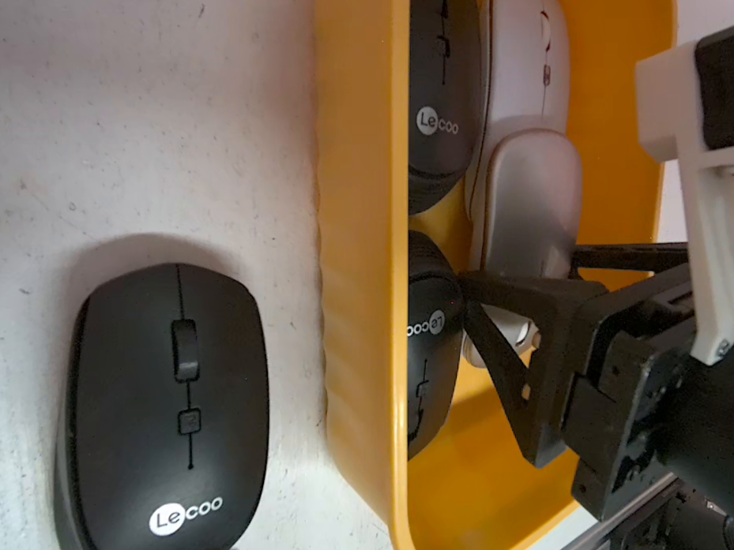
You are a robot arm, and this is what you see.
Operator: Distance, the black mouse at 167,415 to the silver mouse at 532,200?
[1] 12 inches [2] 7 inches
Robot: [2]
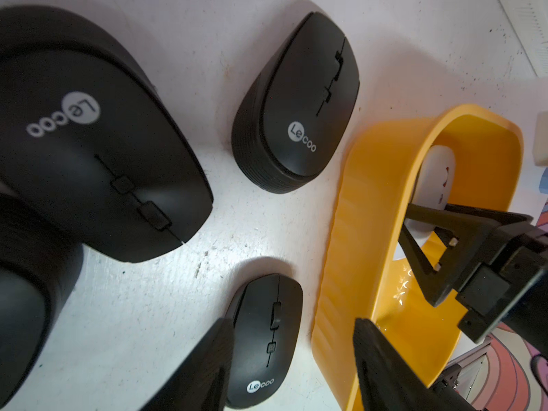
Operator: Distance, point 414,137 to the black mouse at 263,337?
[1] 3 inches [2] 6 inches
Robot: [2]
